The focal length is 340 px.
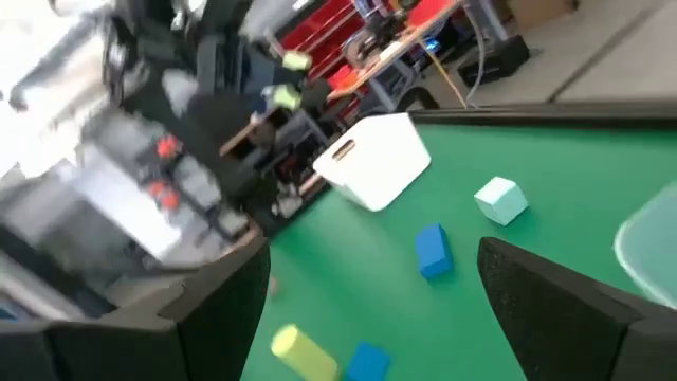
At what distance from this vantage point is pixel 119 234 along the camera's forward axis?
3813 mm

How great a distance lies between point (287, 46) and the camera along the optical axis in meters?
3.918

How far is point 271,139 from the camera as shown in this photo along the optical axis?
3704 mm

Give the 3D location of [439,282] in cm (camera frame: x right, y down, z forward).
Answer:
(9.4, 8.5, 32.0)

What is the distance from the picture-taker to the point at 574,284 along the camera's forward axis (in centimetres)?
7.1

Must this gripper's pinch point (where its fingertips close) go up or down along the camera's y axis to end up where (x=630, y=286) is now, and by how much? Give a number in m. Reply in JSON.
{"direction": "down", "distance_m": 0.040}

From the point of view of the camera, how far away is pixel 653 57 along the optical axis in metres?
1.712

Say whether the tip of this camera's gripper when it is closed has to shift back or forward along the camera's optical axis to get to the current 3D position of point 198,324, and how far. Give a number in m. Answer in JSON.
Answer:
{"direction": "back", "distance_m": 0.047}

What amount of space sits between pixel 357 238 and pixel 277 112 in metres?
3.603

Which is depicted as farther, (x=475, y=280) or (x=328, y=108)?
(x=328, y=108)

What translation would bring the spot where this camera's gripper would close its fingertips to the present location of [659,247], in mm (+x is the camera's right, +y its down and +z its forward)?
(132, 6, 41)

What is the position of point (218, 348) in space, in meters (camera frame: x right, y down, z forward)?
(-0.025, 0.033, 0.071)

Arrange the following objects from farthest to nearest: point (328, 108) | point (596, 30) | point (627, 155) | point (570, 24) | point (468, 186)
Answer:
point (328, 108)
point (570, 24)
point (596, 30)
point (468, 186)
point (627, 155)

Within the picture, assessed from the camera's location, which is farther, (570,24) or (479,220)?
(570,24)

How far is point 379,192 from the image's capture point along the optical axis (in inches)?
19.24

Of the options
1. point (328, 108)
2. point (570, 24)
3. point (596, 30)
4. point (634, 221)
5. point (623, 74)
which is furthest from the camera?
point (328, 108)

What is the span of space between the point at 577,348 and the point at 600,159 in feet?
1.012

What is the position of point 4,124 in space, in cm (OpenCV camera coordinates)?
(-339.1, -68.3, 341.5)

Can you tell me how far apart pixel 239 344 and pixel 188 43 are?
1.414 feet

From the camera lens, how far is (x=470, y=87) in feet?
9.925

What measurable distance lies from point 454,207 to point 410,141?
0.445 feet

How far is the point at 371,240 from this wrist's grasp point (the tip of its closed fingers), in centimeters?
35.4

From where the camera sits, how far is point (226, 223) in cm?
290.1

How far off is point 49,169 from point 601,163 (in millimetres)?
4695

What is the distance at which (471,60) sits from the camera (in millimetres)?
2976

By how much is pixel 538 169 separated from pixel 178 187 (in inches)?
123.92

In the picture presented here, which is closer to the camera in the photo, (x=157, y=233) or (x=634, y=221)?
(x=634, y=221)
